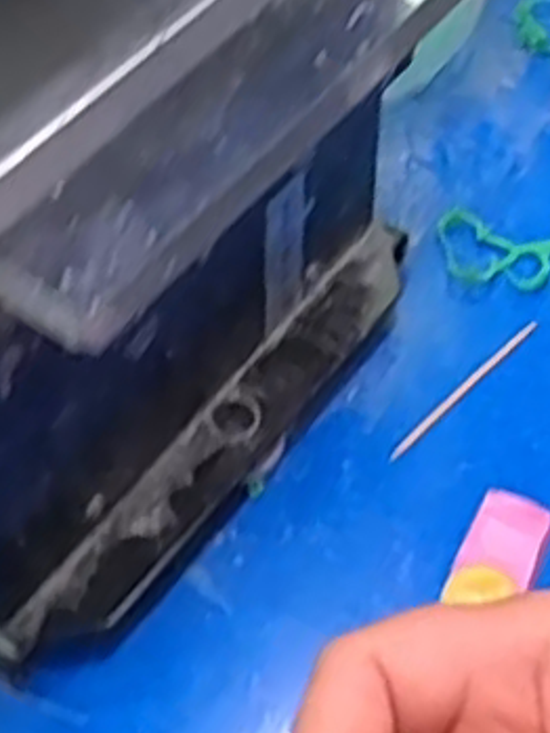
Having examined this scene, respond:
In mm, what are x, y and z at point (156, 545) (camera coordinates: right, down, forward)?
(-27, 42, 286)

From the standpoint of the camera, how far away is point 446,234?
0.353m

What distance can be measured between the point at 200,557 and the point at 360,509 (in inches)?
1.62

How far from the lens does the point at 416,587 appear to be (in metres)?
0.292

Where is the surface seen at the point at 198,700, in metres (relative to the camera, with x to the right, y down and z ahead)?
(-0.017, 0.076, 0.278)

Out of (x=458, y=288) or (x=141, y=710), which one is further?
(x=458, y=288)

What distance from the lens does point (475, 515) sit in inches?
11.94

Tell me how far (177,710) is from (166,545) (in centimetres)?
3.7

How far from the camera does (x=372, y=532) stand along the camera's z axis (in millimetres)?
300

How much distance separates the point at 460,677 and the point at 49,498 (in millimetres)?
97

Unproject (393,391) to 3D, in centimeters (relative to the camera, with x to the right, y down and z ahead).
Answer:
(3.2, 0.7, 32.5)

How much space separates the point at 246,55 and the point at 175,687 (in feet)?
0.517

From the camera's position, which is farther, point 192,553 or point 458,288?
point 458,288

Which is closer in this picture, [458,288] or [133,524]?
[133,524]

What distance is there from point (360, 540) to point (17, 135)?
0.158m

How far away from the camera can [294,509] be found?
0.306 metres

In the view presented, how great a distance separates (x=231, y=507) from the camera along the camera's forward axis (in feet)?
1.008

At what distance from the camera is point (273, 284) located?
301 millimetres

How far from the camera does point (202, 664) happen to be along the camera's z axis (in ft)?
0.926

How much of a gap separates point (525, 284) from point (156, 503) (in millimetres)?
125

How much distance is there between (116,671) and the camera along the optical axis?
0.923 feet
